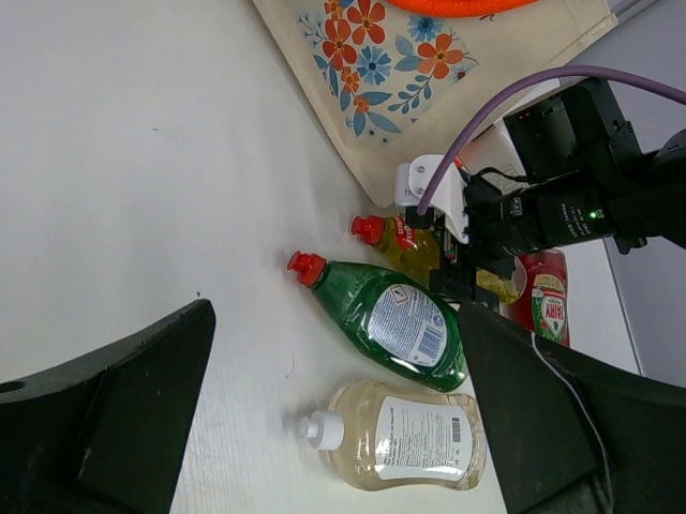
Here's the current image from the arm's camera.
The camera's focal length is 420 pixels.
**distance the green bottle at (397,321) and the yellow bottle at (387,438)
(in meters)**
0.102 meters.

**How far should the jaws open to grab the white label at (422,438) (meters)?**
0.061 meters.

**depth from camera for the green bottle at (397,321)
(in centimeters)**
39.1 centimeters.

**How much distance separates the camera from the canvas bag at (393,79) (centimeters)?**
38.9 centimeters.

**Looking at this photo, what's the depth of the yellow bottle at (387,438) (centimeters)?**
35.1 centimeters.

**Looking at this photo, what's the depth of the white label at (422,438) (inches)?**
14.5 inches.

